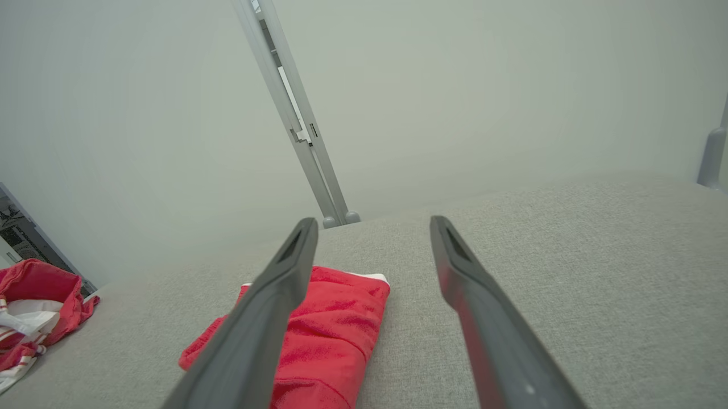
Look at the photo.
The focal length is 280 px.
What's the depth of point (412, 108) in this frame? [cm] 65.7 centimeters.
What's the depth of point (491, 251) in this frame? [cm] 30.9 centimeters.
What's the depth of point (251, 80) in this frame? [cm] 66.0 centimeters.
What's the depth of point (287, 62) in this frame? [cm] 63.9 centimeters.
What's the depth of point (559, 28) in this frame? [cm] 56.3 centimeters.
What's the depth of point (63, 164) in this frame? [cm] 79.5 centimeters.
